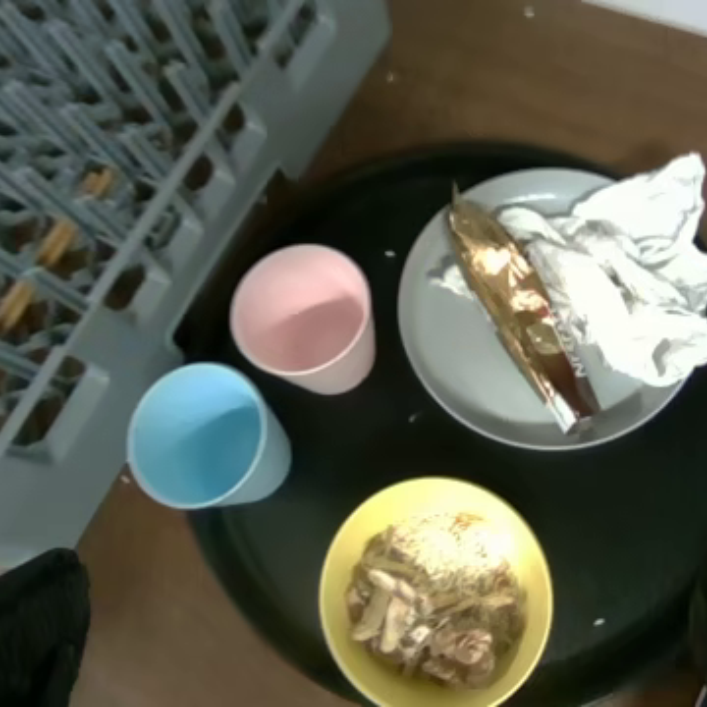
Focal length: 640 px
Input: Which side of the gripper, left or right, faces away from the pink cup in the camera image?
a. right
b. left
Output: a
Input: Suppose the picture is rotated 180 degrees. Which side of the gripper would the pink cup then be on, right or left?
a. right
b. left
Output: a
